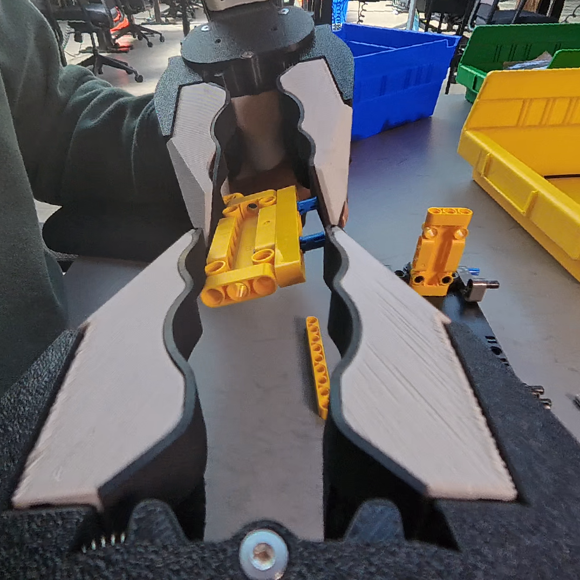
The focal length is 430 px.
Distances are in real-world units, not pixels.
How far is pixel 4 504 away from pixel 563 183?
0.519 m

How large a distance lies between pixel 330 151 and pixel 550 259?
256 millimetres

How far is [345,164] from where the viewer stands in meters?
0.176

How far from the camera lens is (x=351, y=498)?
79 millimetres

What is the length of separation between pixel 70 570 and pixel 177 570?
0.041 feet

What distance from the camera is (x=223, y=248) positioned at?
0.465ft

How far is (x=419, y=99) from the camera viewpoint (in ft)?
1.919

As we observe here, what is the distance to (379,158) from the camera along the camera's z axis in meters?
0.508

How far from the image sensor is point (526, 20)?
9.750 feet

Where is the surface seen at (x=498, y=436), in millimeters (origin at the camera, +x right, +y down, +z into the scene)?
(34, 23, 73)

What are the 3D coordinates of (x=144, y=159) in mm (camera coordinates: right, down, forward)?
(-116, -106, 337)

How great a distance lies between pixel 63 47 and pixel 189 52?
15.259ft

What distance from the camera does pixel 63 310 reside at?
11.17 inches

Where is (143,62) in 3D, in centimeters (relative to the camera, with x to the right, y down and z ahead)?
(-140.9, -220.7, 402.7)

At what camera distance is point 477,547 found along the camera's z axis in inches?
2.31

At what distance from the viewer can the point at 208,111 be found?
0.200 metres
